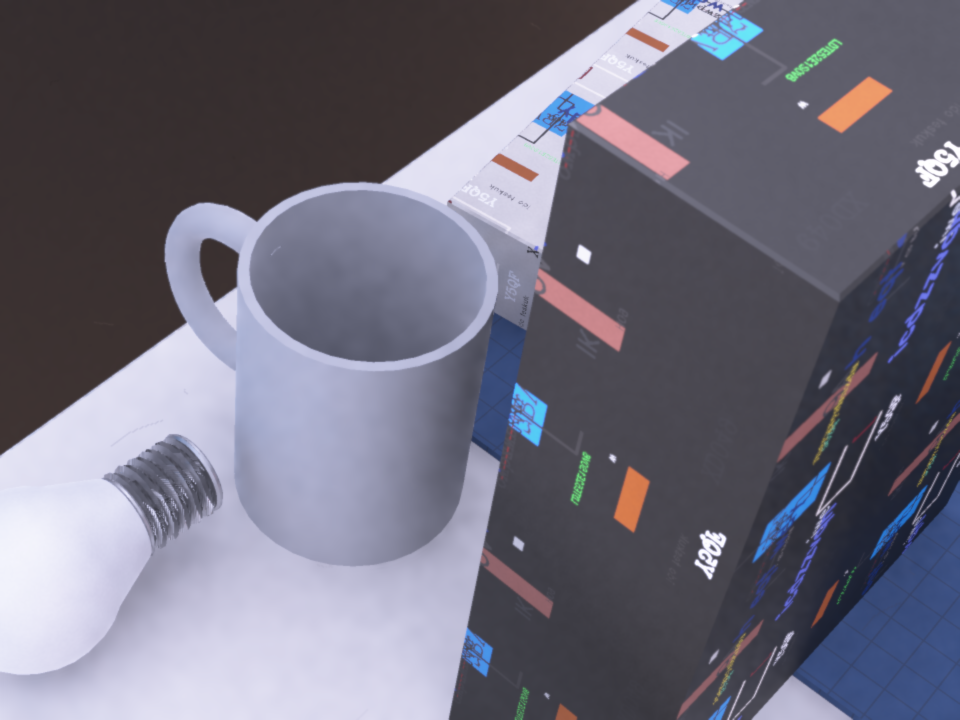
<question>What depth would a depth sensor at the camera report for the spot at pixel (362, 672)? [centimetres]</question>
<answer>49.2 cm</answer>
<question>the depth at the mug near (336, 420)? [centimetres]</question>
<answer>46.6 cm</answer>
<question>The bulb near (90, 549) — depth? [centimetres]</question>
<answer>45.8 cm</answer>
<question>How far back from the lens is the spot at pixel (907, 207)? [centimetres]</question>
<answer>31.6 cm</answer>
<question>camera to the spot at pixel (921, 147) distance pls
[centimetres]</question>
<answer>32.8 cm</answer>
<question>Which is closer to where the photo was taken from, the spot at pixel (615, 142) or the spot at pixel (405, 311)?</question>
<answer>The spot at pixel (615, 142)</answer>
